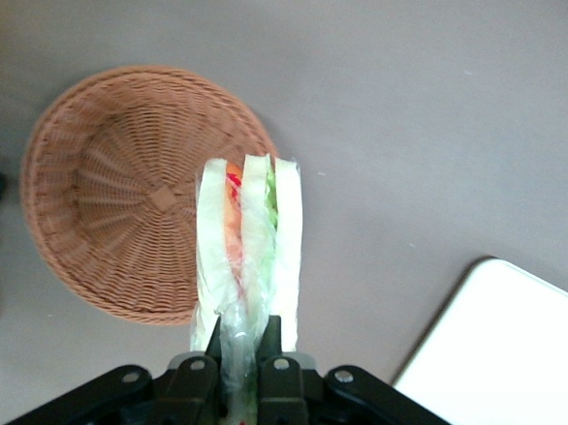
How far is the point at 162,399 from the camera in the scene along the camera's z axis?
0.092 meters

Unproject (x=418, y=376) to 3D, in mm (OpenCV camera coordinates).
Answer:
(189, 231, 529)

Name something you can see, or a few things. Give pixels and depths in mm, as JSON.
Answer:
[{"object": "sandwich", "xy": [248, 247], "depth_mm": 142}]

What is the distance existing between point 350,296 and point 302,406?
427mm

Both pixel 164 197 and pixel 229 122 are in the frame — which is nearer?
pixel 229 122

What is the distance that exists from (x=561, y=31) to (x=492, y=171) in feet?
0.558

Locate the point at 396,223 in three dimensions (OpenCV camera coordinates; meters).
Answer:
(0.144, 0.014, 0.481)

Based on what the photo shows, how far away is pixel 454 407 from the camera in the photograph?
54.5 cm

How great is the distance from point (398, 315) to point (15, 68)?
22.13 inches

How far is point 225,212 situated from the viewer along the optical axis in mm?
149

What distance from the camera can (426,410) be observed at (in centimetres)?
9.5

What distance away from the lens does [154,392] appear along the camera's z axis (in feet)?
0.359

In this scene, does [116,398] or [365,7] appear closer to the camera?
[116,398]

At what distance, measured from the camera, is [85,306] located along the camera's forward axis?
498 mm

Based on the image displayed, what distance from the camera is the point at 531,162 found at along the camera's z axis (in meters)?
0.467

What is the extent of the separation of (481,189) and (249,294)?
431 millimetres

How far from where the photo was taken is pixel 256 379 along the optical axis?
0.407ft
